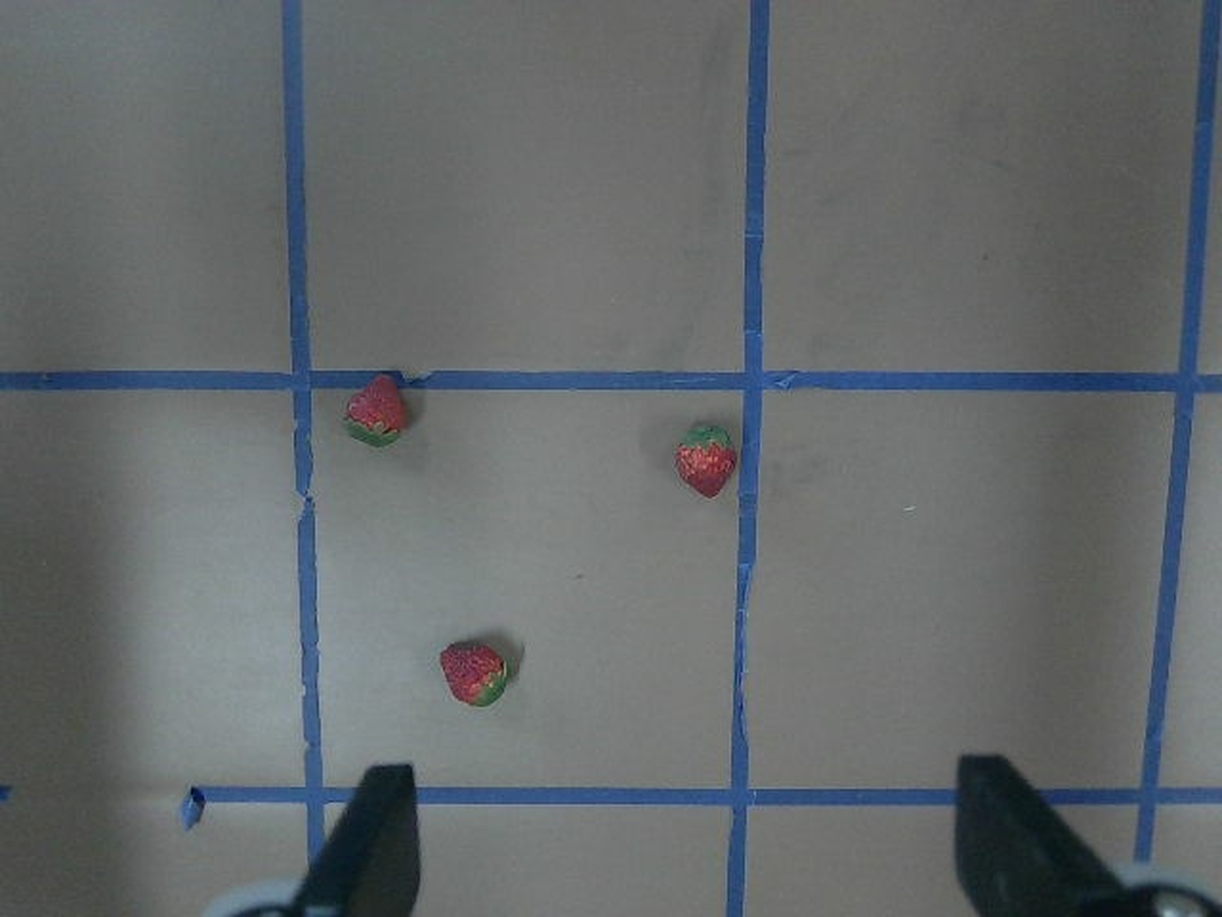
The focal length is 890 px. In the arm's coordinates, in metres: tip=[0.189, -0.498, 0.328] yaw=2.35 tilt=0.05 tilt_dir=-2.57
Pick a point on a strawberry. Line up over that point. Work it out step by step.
Strawberry: at (707, 457)
Where the gripper would land: (637, 533)
Error right in the picture ≈ 0.037 m
Error up in the picture ≈ 0.043 m
Picture right, in the arm's axes = (cos(yaw), sin(yaw)) = (cos(2.35), sin(2.35)) = (-0.703, 0.711)
Picture up, in the arm's axes = (-sin(yaw), cos(yaw)) = (-0.711, -0.703)
Move = error right × picture right + error up × picture up = 0.037 × (-0.703, 0.711) + 0.043 × (-0.711, -0.703) = (-0.057, -0.004) m
Goal = tip + move = (0.189, -0.498) + (-0.057, -0.004) = (0.132, -0.502) m
Distance to move = √((-0.057)² + (-0.004)²) = 0.057 m
Lined up before the move (within 0.02 m)? 0.057 ≥ 0.02, so no
